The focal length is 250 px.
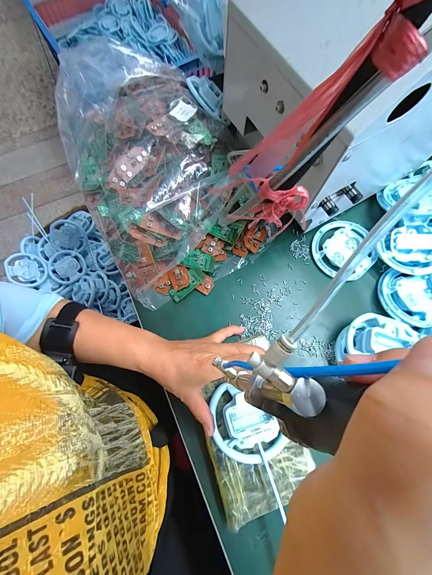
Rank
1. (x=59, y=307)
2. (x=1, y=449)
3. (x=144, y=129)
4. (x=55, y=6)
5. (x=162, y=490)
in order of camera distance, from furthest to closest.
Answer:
1. (x=55, y=6)
2. (x=144, y=129)
3. (x=162, y=490)
4. (x=59, y=307)
5. (x=1, y=449)

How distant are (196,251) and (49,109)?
1.55m

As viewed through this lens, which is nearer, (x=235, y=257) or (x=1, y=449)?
(x=1, y=449)

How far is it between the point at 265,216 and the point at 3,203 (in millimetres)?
1532

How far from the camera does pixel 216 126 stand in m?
0.42

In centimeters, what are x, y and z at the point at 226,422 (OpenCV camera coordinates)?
(1.2, 16.6, 30.2)

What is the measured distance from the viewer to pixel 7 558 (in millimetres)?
134

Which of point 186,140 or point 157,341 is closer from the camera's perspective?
point 157,341

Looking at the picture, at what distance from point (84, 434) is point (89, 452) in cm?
1.4

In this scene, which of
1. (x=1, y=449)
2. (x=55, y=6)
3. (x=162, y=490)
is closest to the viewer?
(x=1, y=449)

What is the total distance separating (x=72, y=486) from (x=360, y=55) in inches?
11.81

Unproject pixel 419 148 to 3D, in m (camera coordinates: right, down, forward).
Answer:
(0.322, -0.219, 0.408)

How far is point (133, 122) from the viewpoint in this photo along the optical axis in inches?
16.37

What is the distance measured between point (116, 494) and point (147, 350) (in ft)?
0.47

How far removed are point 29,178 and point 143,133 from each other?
1.29 m

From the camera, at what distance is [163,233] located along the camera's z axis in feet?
1.26

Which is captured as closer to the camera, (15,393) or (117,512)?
(15,393)

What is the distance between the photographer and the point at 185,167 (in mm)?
382

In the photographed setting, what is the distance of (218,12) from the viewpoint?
16.64 inches

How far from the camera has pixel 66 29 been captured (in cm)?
119.2

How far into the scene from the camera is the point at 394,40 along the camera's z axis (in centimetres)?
10.3

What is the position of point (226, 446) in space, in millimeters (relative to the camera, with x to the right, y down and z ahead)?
(13, 197, 302)

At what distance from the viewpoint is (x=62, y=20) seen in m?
1.19
